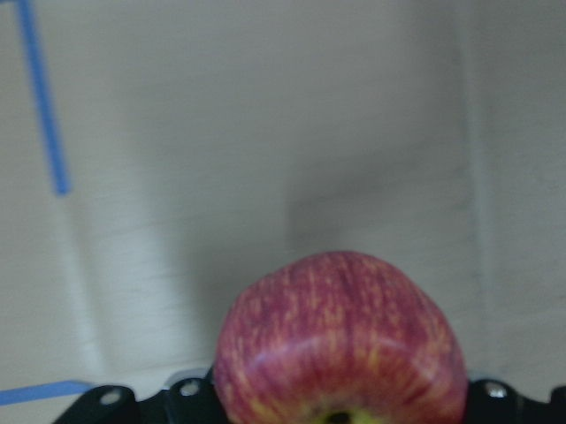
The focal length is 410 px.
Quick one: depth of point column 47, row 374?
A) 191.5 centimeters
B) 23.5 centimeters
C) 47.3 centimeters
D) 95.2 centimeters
B
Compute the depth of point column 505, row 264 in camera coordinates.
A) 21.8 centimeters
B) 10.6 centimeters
A
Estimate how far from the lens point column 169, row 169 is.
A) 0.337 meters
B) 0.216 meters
B
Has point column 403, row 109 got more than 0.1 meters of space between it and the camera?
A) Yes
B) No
A
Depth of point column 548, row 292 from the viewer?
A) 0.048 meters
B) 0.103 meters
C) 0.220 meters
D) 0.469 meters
C
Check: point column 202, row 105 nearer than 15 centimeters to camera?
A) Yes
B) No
B
